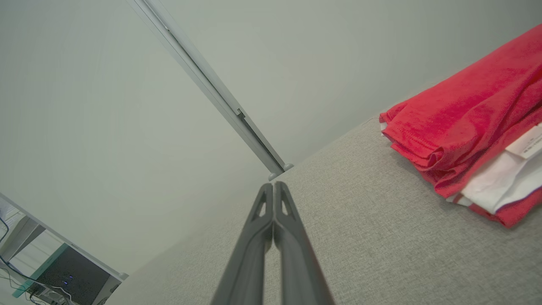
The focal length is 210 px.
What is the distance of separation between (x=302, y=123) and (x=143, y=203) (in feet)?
2.332

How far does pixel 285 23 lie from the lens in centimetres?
58.7

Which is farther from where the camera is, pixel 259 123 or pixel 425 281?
pixel 259 123

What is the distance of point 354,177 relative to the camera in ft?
0.928

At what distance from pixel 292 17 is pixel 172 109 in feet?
1.524

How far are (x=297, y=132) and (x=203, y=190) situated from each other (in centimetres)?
43.0

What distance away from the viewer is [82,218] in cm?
89.9

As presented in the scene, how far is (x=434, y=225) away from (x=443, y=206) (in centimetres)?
2.1

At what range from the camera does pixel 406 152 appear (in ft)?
0.743

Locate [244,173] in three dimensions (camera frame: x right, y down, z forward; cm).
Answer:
(-9.6, 1.6, 79.5)

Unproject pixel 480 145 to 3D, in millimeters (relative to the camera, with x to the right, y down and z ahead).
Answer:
(165, -18, 158)

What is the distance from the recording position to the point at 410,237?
180 mm

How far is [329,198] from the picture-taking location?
0.920ft

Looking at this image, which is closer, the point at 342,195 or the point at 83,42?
the point at 342,195

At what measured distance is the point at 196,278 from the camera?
1.085 ft

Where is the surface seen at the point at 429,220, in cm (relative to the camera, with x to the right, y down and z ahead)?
(14.0, 4.6, 18.0)

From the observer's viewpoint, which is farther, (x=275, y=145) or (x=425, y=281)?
(x=275, y=145)

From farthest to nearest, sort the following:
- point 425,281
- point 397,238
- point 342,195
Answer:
point 342,195 → point 397,238 → point 425,281

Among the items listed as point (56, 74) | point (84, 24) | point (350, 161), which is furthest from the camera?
point (56, 74)

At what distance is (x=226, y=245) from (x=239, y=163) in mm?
452

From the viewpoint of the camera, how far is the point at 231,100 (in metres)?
0.683

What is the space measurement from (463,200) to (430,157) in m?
0.043

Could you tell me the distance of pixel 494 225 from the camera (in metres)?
0.148
